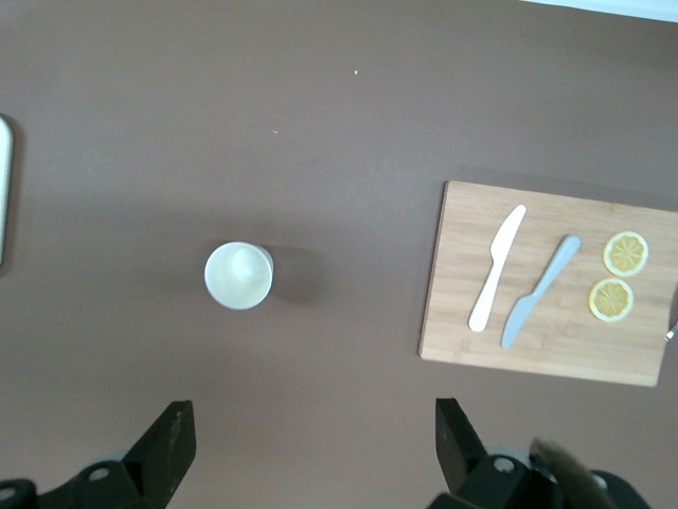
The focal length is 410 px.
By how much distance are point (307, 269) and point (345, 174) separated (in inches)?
5.28

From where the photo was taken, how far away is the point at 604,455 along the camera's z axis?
57.4 centimetres

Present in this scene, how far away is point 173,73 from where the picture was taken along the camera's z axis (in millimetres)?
515

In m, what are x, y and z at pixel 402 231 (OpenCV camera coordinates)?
(0.079, -0.032, 0.539)

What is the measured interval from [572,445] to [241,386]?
1.548 feet

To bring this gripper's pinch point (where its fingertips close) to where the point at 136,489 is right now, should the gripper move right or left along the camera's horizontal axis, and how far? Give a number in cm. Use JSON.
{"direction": "left", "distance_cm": 4.0}

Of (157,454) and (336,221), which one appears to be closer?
(157,454)

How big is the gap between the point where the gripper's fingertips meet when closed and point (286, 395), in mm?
422

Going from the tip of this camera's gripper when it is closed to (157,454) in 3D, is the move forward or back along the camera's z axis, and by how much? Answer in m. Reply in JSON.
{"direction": "back", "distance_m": 0.045}

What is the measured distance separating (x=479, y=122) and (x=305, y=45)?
24.1 cm

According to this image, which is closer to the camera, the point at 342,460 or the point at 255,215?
the point at 255,215

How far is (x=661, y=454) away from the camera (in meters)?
0.575

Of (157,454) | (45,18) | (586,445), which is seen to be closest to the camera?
(157,454)

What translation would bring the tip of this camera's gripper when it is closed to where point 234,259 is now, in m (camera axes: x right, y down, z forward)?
(-0.111, -0.056, 0.302)

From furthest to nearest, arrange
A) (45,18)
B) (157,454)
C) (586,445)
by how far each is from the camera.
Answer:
(586,445) → (45,18) → (157,454)

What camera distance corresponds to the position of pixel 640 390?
565 millimetres

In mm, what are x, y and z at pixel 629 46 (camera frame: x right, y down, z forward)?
(366, -267, 516)

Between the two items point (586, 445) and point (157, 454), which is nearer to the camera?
point (157, 454)

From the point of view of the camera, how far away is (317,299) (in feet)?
1.797

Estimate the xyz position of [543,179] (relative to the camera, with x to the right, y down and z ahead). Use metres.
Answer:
(0.265, -0.100, 0.534)

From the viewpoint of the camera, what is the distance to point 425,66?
51.7cm

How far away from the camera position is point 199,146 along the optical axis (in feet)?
1.723

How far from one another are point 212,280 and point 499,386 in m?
0.406

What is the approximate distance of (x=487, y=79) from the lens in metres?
0.519

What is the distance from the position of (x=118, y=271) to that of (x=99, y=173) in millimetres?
130

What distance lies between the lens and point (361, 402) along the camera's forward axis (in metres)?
0.563

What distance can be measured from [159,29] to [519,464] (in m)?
0.594
